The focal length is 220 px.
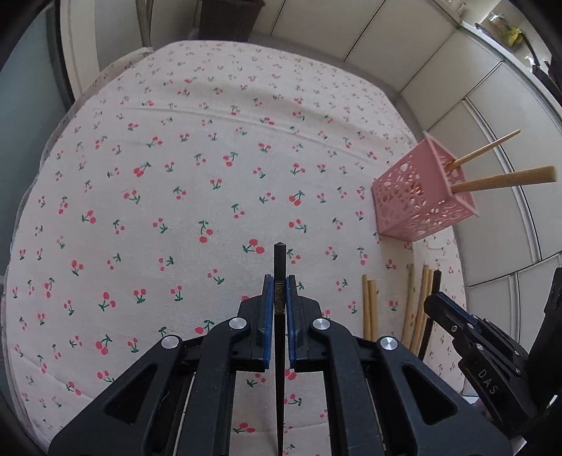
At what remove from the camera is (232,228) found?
0.176 metres

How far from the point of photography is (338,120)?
0.273 metres

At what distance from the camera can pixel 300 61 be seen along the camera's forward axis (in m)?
0.323

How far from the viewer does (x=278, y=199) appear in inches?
7.90

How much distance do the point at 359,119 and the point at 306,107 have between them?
9.6 centimetres

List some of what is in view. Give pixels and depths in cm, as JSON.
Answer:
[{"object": "cherry-print cloth", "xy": [175, 175], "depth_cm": 17.6}, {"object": "black chopstick", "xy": [281, 260], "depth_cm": 12.8}]

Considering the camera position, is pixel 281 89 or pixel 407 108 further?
pixel 407 108

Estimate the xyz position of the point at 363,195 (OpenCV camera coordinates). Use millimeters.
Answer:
(97, -40, 241)

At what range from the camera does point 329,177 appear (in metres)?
0.233

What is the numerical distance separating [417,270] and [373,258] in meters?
0.079

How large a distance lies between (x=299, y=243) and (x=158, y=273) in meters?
0.121

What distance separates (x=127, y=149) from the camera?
16.7cm

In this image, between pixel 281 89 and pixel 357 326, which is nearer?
pixel 357 326

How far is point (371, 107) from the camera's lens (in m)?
0.333

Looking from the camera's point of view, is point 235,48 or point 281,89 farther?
point 235,48

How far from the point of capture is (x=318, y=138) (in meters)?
0.253

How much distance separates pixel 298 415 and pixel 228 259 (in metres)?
0.149

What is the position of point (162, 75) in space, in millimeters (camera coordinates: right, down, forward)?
(-171, -222, 218)
